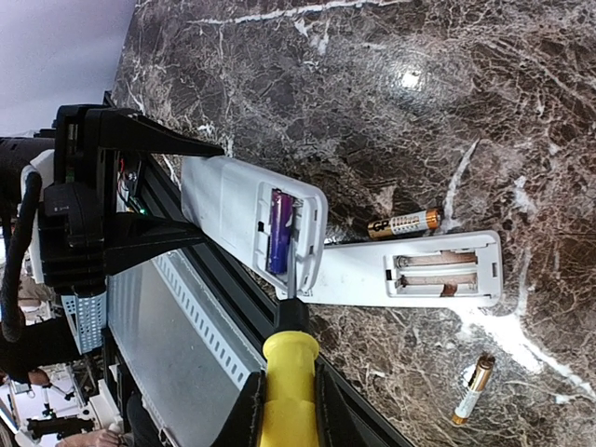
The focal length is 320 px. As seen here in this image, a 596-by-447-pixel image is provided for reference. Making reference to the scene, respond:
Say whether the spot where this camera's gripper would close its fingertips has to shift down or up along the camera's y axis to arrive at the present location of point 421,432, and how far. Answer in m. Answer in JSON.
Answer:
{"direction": "down", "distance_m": 0.090}

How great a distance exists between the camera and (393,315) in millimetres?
186

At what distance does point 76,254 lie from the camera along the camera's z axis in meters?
0.09

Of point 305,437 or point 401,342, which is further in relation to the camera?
point 401,342

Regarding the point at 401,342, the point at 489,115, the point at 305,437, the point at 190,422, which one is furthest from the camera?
the point at 190,422

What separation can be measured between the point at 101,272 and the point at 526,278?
191 millimetres

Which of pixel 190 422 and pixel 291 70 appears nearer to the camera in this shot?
pixel 291 70

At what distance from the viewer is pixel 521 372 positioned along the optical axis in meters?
0.13

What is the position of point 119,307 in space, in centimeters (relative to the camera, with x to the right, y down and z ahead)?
(-34.5, 17.0, 57.1)

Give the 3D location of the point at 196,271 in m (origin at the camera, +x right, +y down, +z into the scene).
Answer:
(-0.102, 0.052, 0.337)

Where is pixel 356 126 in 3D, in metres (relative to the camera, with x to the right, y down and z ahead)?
(0.042, -0.061, 0.191)

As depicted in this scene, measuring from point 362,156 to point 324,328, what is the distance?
124 mm

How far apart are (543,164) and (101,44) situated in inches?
27.04

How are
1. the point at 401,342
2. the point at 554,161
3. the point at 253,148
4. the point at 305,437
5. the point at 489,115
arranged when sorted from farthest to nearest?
the point at 253,148 > the point at 401,342 > the point at 489,115 > the point at 554,161 > the point at 305,437

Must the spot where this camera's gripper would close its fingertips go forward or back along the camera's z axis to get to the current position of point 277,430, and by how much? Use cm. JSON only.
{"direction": "back", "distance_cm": 3.1}

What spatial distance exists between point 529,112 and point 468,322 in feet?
0.38

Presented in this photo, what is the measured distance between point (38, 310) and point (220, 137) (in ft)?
11.25

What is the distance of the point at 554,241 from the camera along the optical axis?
119 millimetres

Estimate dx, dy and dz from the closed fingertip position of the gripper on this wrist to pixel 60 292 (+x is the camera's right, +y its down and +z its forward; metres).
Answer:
(-0.084, -0.027, 0.000)

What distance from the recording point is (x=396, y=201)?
0.18 meters

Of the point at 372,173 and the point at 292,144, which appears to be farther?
the point at 292,144

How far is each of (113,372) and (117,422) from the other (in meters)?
0.20

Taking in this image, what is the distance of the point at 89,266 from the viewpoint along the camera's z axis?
0.314 ft

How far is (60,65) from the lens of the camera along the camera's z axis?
1.482ft

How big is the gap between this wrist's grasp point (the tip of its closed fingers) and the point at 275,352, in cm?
1.2

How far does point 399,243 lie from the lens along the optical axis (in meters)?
0.16

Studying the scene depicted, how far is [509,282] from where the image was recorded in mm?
137
